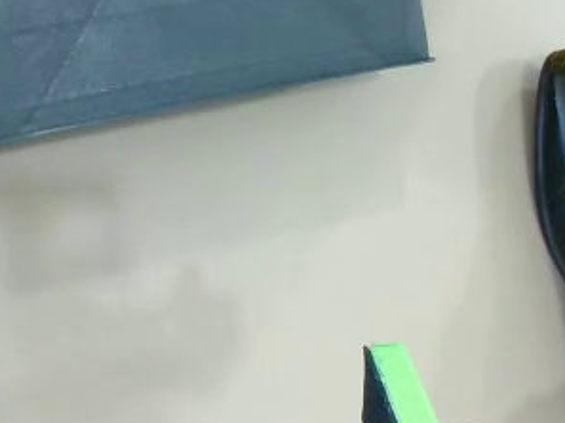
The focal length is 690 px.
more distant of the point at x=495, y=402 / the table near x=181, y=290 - the point at x=495, y=402
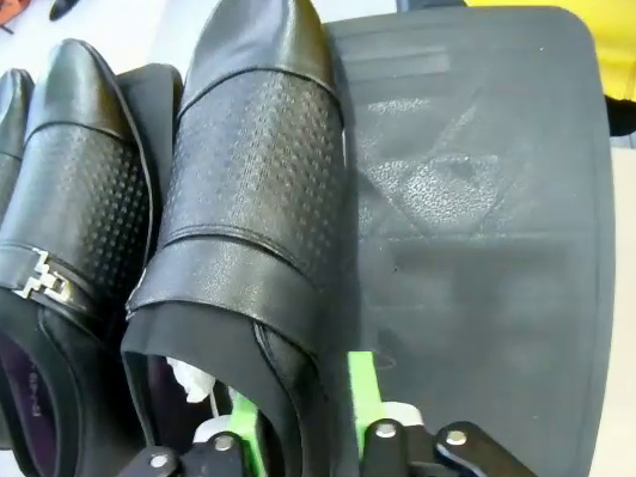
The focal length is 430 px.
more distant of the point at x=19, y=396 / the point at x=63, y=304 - the point at x=19, y=396
